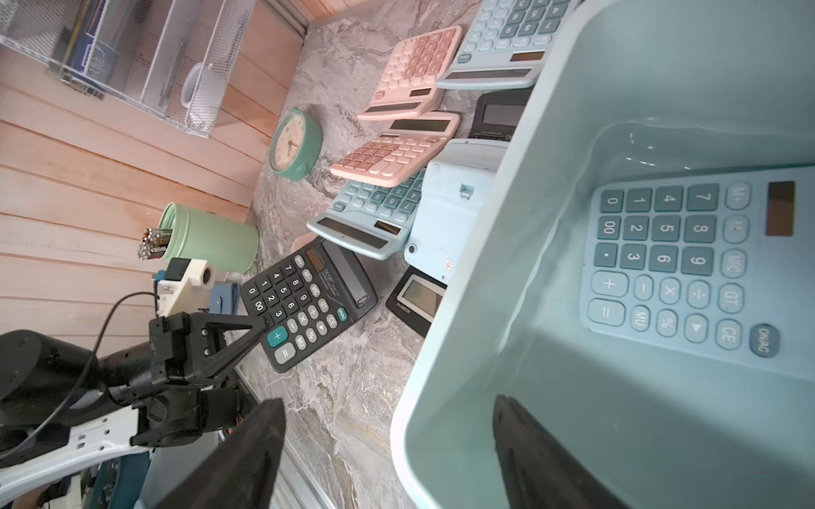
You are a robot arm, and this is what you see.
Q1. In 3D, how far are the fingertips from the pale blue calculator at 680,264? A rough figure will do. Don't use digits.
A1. Twenty-three centimetres.

